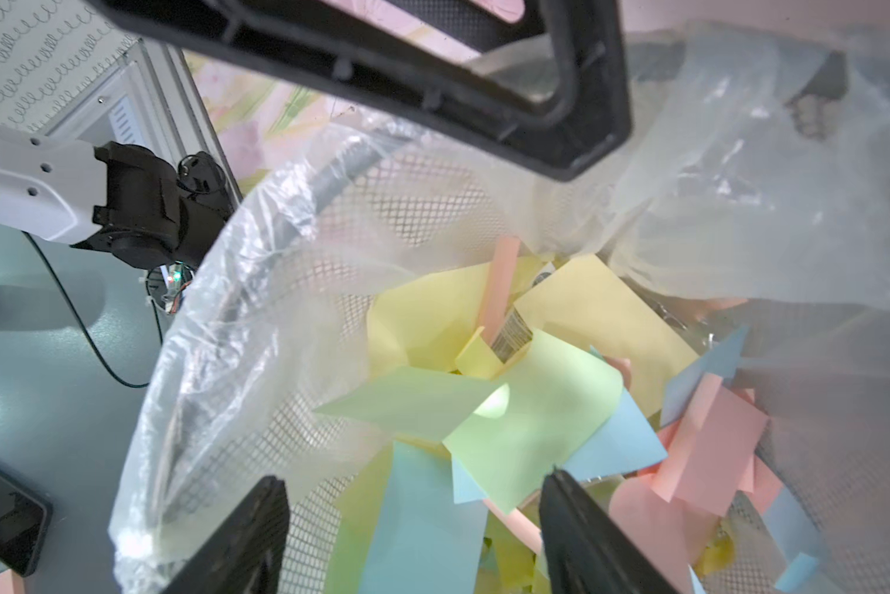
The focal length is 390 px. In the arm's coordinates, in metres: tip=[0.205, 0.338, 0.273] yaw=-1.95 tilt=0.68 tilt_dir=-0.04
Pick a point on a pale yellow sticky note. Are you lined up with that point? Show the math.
Pale yellow sticky note: at (580, 304)
Spot straight below the gripper: (491, 385)
Error right in the picture ≈ 0.057 m
Error up in the picture ≈ 0.053 m
Picture right, in the arm's axes = (cos(yaw), sin(yaw)) = (cos(-1.95), sin(-1.95)) = (-0.370, -0.929)
Picture up, in the arm's axes = (-sin(yaw), cos(yaw)) = (0.929, -0.370)
Move = error right · picture right + error up · picture up = 0.057 · (-0.370, -0.929) + 0.053 · (0.929, -0.370) = (0.028, -0.073) m
Goal = tip + move = (0.205, 0.338) + (0.028, -0.073) = (0.233, 0.265) m
Distance to move = √(0.028² + (-0.073)²) = 0.078 m
Lined up (within 0.02 m)? 0.078 ≥ 0.02, so no
